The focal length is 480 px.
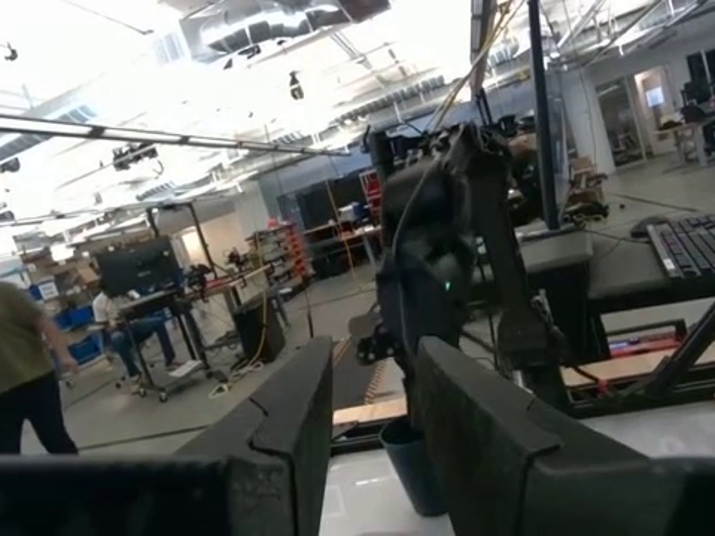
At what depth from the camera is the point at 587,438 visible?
0.064m

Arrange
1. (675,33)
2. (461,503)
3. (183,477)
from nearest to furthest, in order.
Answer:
(183,477) → (461,503) → (675,33)

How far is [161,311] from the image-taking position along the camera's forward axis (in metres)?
4.177

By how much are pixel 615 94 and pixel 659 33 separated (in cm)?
63.3

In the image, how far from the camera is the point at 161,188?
522.2 cm

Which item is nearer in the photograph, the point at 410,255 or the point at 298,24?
the point at 410,255

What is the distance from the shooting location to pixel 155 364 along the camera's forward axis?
174.86 inches

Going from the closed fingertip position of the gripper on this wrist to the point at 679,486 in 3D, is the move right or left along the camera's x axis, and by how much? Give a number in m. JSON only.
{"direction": "right", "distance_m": 0.020}

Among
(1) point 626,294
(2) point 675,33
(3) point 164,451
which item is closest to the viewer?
(1) point 626,294

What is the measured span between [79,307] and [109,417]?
141.6 cm

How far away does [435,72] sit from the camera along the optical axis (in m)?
5.124

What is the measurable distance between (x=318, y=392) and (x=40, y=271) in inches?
230.59

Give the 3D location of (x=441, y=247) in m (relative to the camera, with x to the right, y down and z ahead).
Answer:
(0.078, -0.019, 0.456)

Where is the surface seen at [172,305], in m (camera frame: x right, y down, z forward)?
(-1.650, 0.338, 4.197)

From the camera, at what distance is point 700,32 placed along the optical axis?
15.410 ft

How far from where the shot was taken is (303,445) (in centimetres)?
6.4

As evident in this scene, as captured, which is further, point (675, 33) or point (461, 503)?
point (675, 33)

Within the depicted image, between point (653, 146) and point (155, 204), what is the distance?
206.43 inches

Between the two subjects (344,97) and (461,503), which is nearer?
(461,503)

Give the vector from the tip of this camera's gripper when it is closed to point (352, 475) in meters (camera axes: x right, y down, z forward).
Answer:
(-0.013, 0.296, 0.619)

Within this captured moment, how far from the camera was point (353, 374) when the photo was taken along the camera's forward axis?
10.804 ft

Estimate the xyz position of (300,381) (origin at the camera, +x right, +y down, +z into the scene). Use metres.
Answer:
(-0.010, 0.019, 0.080)

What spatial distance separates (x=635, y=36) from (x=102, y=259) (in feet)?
17.694

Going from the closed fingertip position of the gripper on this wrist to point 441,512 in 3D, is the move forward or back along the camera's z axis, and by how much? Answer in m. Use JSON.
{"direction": "forward", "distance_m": 0.478}

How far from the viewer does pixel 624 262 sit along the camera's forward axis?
3.625 feet

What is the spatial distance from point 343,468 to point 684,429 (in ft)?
1.531

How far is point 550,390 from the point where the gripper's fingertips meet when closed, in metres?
0.678
